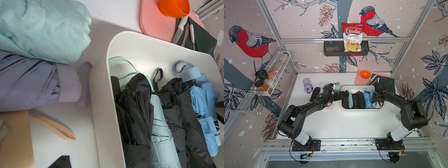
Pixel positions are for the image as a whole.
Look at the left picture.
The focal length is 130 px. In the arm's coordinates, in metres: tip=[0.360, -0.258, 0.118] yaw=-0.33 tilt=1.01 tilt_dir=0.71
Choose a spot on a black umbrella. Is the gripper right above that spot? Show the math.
Black umbrella: pixel (135, 126)
Going straight down, the gripper lands at: (80, 150)
Offset right in the image: about 0.030 m
Offset up in the image: about 0.025 m
Image right, in the arm's axes = (cos(yaw), sin(yaw)) = (cos(-0.33), sin(-0.33)) = (0.946, -0.324)
Image up, in the arm's axes = (-sin(yaw), cos(yaw)) = (0.324, 0.946)
Move = offset right * image right + offset up * image up = 0.030 * (0.946, -0.324) + 0.025 * (0.324, 0.946) = (0.036, 0.014) m
Goal = tip + move = (0.360, -0.258) + (0.036, 0.014) = (0.396, -0.244) m
Length of the move = sqrt(0.036^2 + 0.014^2) = 0.039 m
Lined up (within 0.02 m)? 0.039 >= 0.02, so no
